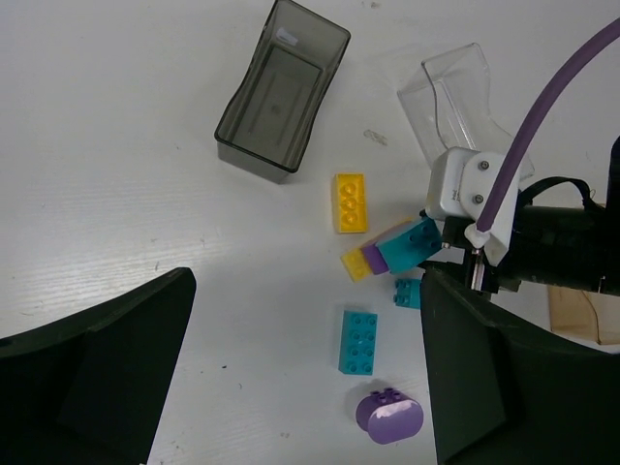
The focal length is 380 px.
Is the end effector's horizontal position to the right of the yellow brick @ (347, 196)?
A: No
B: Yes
A
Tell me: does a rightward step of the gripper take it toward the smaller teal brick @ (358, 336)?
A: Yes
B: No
A
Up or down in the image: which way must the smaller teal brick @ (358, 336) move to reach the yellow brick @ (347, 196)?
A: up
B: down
A
